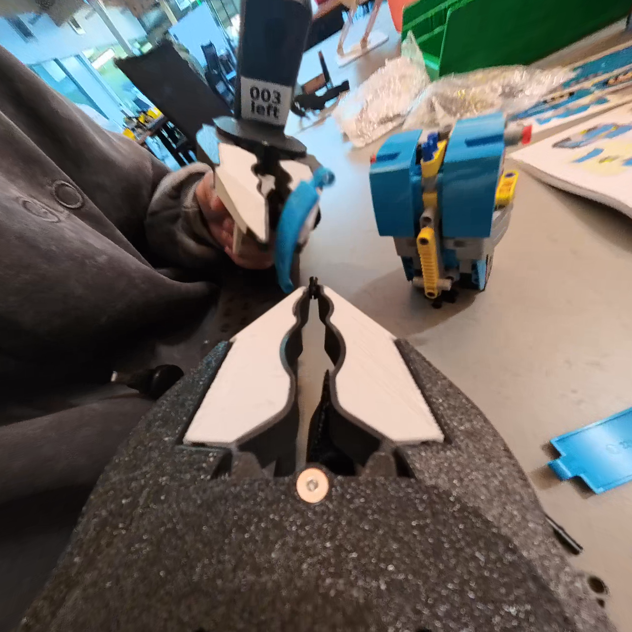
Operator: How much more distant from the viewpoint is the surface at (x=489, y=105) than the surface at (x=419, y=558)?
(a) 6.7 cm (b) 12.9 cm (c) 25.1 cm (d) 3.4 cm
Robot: c
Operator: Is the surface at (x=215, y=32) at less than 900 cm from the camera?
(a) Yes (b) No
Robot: a
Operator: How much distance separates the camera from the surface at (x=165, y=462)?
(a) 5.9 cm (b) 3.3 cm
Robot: a
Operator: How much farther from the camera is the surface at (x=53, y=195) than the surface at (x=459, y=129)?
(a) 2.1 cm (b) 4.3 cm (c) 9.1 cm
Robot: c
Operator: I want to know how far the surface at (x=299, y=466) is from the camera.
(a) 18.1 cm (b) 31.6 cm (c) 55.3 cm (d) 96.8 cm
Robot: a
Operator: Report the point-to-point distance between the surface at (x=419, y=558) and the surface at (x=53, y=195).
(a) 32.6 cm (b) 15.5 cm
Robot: a
